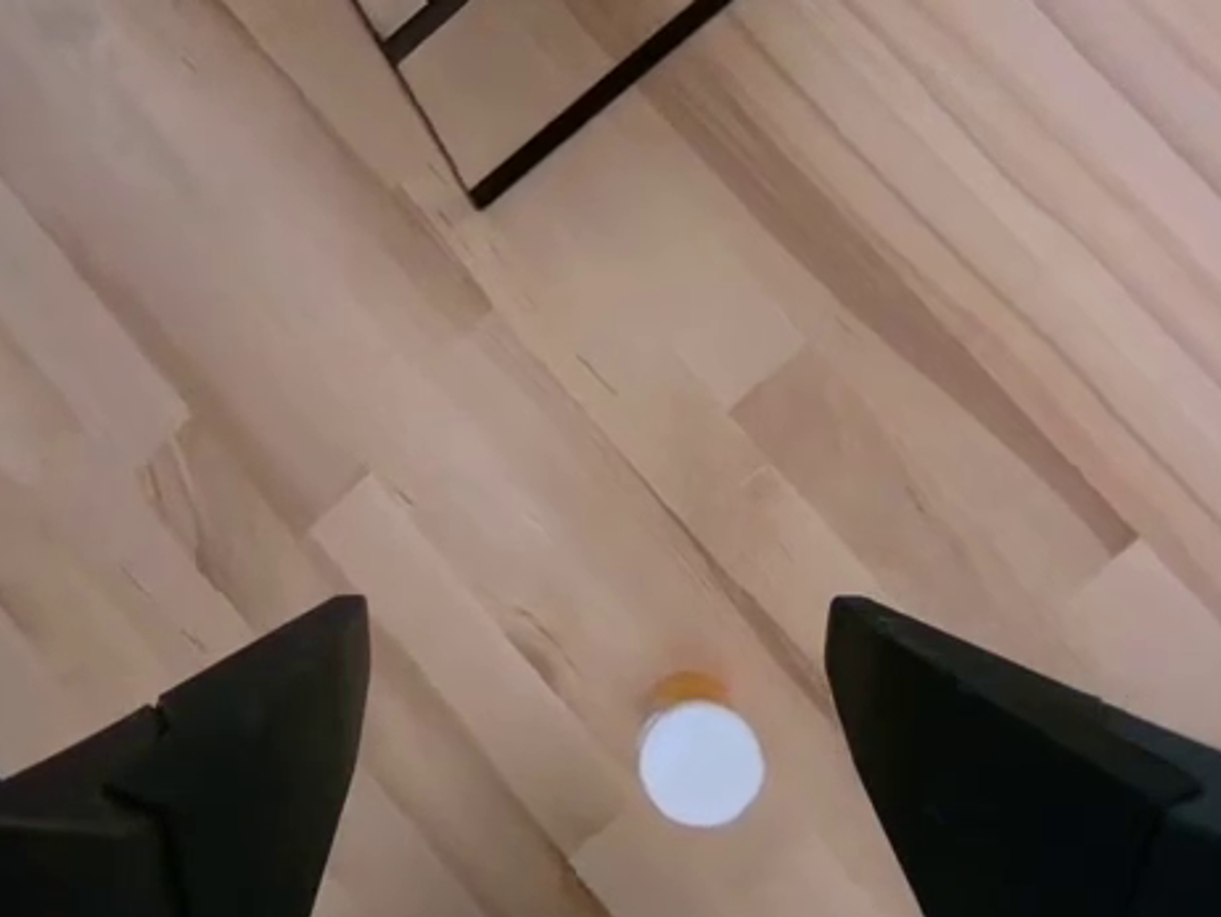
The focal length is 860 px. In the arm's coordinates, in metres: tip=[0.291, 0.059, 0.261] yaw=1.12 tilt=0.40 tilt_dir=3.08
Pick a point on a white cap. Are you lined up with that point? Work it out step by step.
White cap: pixel (701, 751)
Going straight down, the gripper lands at: (653, 531)
Gap right in the image: about 0.019 m
Gap up in the image: about -0.078 m
Image right, in the arm's axes = (cos(yaw), sin(yaw)) = (cos(1.12), sin(1.12)) = (0.436, 0.900)
Image up, in the arm's axes = (-sin(yaw), cos(yaw)) = (-0.900, 0.436)
Move = gap right * image right + gap up * image up = 0.019 * (0.436, 0.900) + (-0.078) * (-0.900, 0.436) = (0.078, -0.017) m
Target = tip + move = (0.291, 0.059) + (0.078, -0.017) = (0.369, 0.042) m
Length of the move = sqrt(0.078^2 + (-0.017)^2) = 0.080 m
Lined up (within 0.02 m)? 0.080 >= 0.02, so no
